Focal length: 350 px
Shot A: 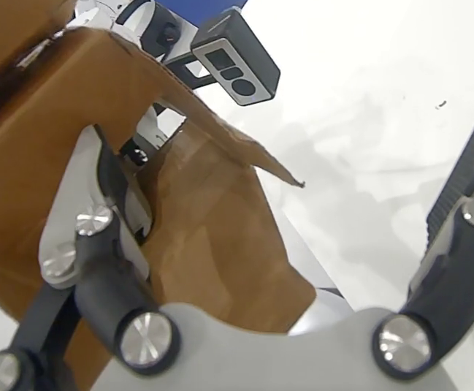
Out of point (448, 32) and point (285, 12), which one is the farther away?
Comparing point (448, 32) with point (285, 12), the object at greater depth is point (285, 12).
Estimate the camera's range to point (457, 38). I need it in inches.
The depth of point (457, 38) is 12.5 inches.
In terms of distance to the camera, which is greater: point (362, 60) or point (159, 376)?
Seen from the camera, of point (362, 60) and point (159, 376) the further one is point (362, 60).
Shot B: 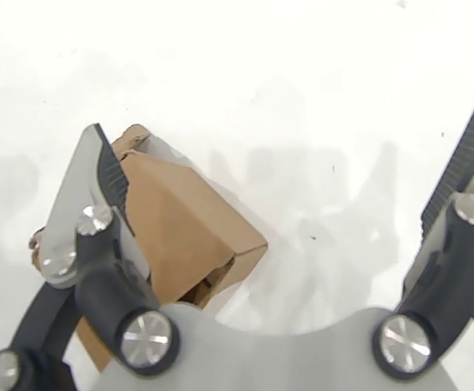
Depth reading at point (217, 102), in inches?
Point (217, 102) sits 10.4 inches from the camera.
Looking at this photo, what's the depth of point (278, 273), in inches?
The distance from the camera to point (278, 273) comes out to 9.7 inches.
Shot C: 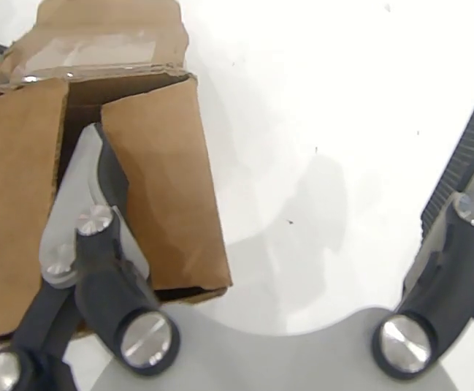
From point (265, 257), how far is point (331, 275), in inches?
The Euclidean distance from point (265, 257) to point (331, 275) measures 1.6 inches.
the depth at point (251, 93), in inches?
The distance between the lens and point (251, 93) is 8.7 inches.
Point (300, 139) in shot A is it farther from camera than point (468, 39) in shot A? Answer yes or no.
Yes
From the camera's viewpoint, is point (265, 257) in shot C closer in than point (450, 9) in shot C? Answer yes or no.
Yes
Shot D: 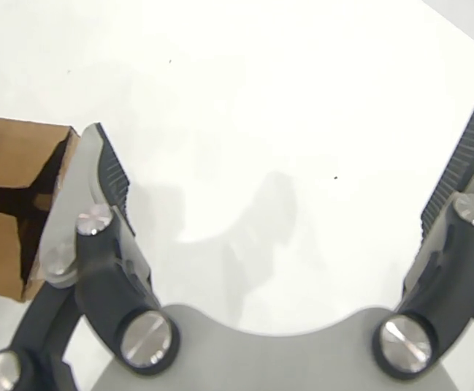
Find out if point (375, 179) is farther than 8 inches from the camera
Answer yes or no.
Yes
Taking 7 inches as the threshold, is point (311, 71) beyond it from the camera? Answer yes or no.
Yes
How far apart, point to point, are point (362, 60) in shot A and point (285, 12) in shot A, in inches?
Going straight from point (362, 60) in shot A to point (285, 12) in shot A covers 8.2 inches.
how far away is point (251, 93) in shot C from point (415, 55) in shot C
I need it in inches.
Taking depth into account, point (415, 55) in shot C and point (251, 93) in shot C are 5.4 inches apart.
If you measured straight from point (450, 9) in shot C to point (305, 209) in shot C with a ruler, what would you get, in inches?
From point (450, 9) in shot C to point (305, 209) in shot C it is 8.8 inches.
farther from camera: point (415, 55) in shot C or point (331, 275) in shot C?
When point (415, 55) in shot C and point (331, 275) in shot C are compared by camera distance, the farther is point (415, 55) in shot C.
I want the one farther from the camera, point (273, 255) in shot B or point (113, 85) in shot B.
In terms of distance to the camera, between point (273, 255) in shot B and point (113, 85) in shot B the larger belongs to point (113, 85) in shot B.
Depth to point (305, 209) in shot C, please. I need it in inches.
The camera is separated from point (305, 209) in shot C by 8.5 inches.
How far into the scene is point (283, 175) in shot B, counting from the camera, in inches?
The image puts point (283, 175) in shot B at a depth of 9.8 inches.
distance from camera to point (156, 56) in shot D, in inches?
The distance from the camera to point (156, 56) in shot D comes out to 11.3 inches.
